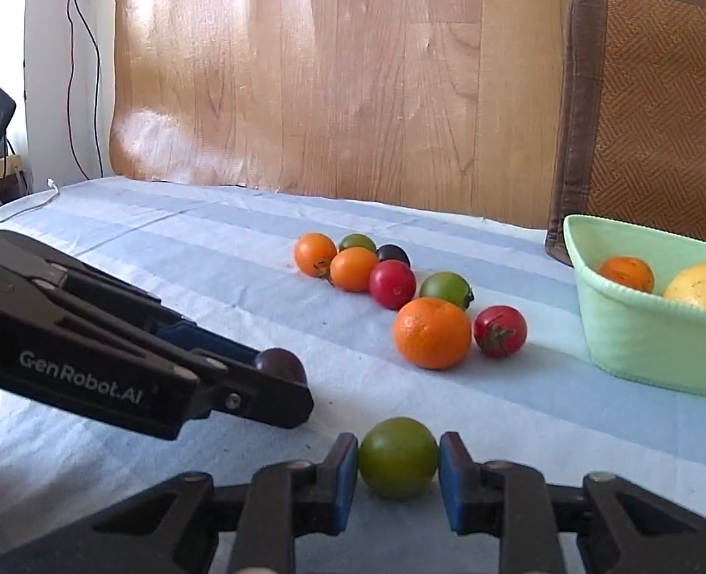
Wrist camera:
Measured from the camera, the point at <203, 344> is 19 centimetres away.
The real-world distance between the point at <578, 436> and the point at <203, 344> is approximately 17 centimetres.
The picture puts the point at <39, 90> at a depth of 73 centimetres.
The point at <39, 90> and the point at <189, 362> are 93 centimetres apart.
distance from the point at <424, 58> to the point at <499, 60> is roughly 9 centimetres
Along the camera's viewing axis, the point at <499, 60> is 44 centimetres out.
Of the point at <189, 362> and the point at <424, 58>, the camera is farther from the point at <424, 58>.
How much farther the point at <383, 37> is than the point at <578, 436> from the camera: 32 centimetres.
